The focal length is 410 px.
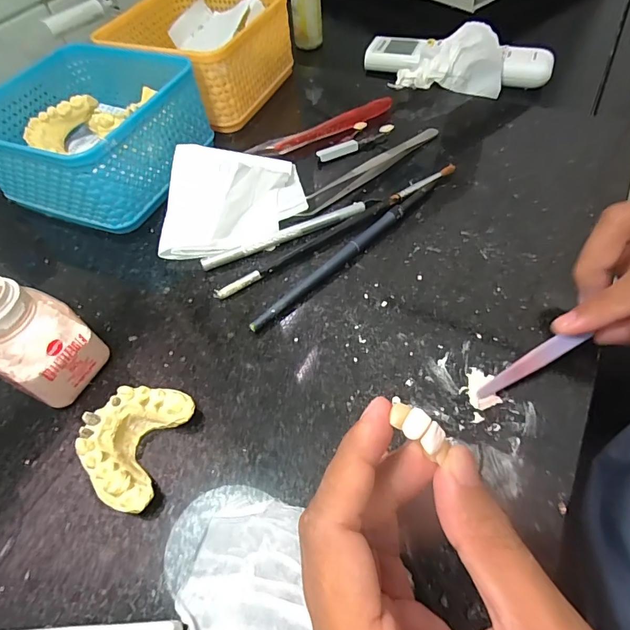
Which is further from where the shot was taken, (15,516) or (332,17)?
(332,17)

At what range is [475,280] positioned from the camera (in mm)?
246

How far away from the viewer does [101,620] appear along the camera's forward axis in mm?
165

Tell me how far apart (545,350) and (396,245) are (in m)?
0.108

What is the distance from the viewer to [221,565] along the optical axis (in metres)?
0.173

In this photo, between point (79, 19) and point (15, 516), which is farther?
point (79, 19)

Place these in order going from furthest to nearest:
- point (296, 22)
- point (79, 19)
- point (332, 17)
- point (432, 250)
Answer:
point (332, 17), point (296, 22), point (79, 19), point (432, 250)

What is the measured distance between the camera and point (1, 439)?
21.4cm

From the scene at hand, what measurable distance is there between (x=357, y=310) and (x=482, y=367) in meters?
0.074

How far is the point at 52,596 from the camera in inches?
6.74

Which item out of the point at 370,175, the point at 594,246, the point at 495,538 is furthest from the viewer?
the point at 370,175

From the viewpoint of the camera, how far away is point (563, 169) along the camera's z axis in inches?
11.60

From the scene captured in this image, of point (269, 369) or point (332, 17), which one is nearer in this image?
point (269, 369)

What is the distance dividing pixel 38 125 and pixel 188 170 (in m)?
0.135

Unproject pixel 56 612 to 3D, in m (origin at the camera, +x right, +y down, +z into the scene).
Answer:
(-0.105, 0.121, 0.168)

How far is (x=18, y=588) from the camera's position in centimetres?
17.3

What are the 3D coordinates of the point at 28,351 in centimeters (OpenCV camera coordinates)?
(-14.5, 1.8, 21.0)

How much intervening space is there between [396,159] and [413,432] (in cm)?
23.7

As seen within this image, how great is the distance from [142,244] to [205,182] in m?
0.063

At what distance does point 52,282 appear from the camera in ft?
0.882

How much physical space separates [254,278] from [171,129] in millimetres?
135

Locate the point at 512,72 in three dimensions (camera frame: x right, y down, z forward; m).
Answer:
(0.187, -0.229, 0.390)

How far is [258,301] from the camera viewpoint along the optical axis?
0.252 meters
